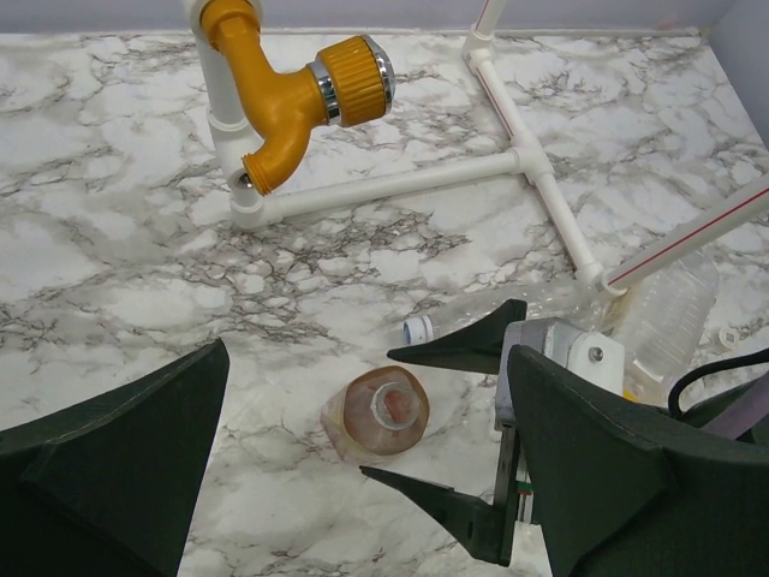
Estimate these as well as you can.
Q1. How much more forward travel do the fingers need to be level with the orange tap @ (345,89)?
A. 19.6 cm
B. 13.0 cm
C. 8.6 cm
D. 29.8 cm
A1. B

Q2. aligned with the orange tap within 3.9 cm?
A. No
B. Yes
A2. B

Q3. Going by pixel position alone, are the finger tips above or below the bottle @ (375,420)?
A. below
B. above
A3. B

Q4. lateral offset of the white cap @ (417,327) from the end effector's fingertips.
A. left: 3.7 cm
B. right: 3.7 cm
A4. B

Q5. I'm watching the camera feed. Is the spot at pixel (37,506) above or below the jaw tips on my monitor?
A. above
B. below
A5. B

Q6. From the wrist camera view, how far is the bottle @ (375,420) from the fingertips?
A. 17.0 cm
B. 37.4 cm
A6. A

